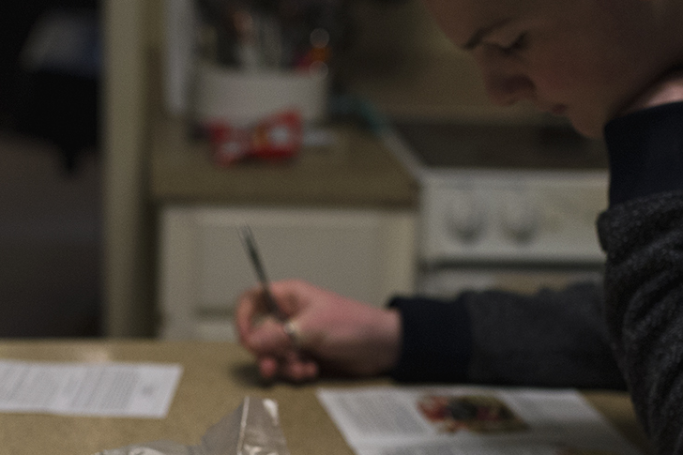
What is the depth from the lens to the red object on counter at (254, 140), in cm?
231.1
